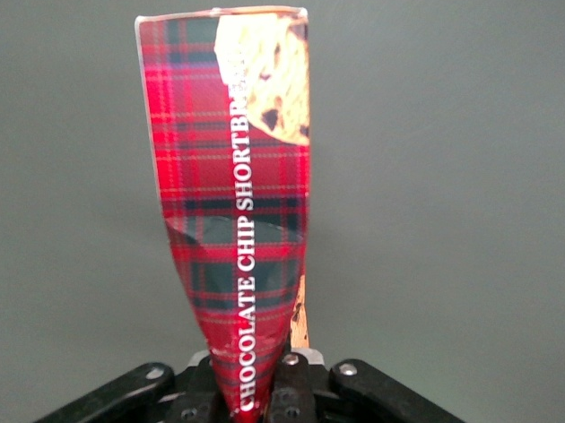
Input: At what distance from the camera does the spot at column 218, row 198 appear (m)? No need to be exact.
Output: It's roughly 0.09 m from the lens.
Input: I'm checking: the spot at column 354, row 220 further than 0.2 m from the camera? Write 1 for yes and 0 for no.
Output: 1
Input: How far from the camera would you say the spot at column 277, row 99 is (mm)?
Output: Its depth is about 85 mm.
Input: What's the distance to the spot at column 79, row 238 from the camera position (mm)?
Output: I'd estimate 300 mm.
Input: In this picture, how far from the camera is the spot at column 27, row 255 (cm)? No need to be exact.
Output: The camera is 31 cm from the spot at column 27, row 255.
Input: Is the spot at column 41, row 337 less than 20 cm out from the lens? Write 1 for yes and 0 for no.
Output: 0
